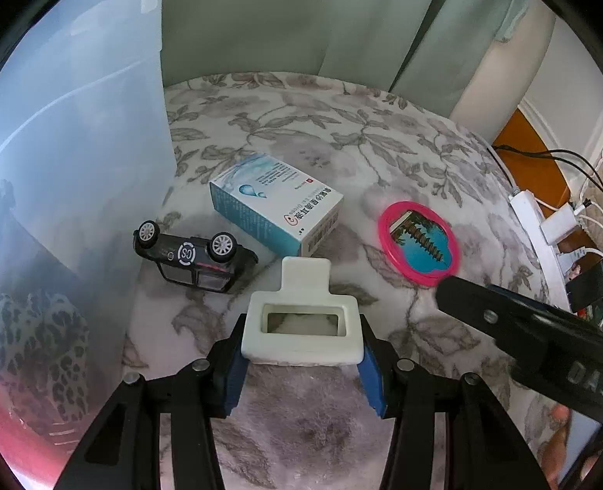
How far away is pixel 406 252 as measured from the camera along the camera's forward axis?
0.502 ft

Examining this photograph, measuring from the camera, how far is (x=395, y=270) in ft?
0.483

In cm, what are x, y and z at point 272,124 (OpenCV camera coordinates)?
(-2.9, -12.3, 21.9)

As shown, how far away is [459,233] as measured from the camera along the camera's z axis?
0.175 m

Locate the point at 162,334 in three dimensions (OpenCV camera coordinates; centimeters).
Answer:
(-7.7, 4.8, 10.9)

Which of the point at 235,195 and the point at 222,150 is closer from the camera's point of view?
the point at 235,195

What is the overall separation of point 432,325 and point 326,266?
85 mm

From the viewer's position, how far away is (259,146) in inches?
7.77

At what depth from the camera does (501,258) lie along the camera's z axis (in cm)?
16.9

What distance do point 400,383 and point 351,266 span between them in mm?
84

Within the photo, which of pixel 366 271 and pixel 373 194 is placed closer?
pixel 366 271

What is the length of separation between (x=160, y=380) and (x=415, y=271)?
0.155 m

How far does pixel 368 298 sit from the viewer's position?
5.31 inches

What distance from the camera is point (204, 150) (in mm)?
189

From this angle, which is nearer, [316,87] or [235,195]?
[235,195]

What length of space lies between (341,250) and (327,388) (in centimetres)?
8.4

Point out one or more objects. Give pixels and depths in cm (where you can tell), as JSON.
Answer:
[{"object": "black toy car", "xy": [192, 260], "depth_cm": 10.5}, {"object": "tall translucent plastic storage bin", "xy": [68, 155]}, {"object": "flower-patterned plush blanket", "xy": [301, 121], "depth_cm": 22.9}, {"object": "white holder", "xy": [301, 322], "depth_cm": 12.0}, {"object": "blue-and-white cardboard medicine box", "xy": [278, 206], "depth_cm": 12.9}]

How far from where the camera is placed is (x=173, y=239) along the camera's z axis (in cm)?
10.7
